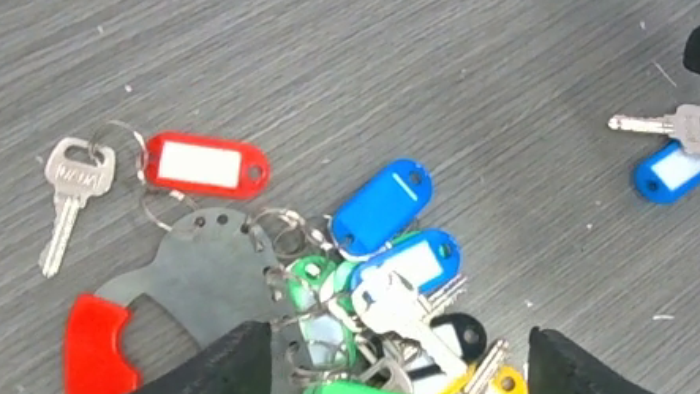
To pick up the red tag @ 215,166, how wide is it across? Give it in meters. 0.022 m
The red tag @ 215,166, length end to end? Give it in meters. 0.046 m
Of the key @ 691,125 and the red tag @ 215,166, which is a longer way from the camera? the key
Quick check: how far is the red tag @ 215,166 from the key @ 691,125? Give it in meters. 0.211 m
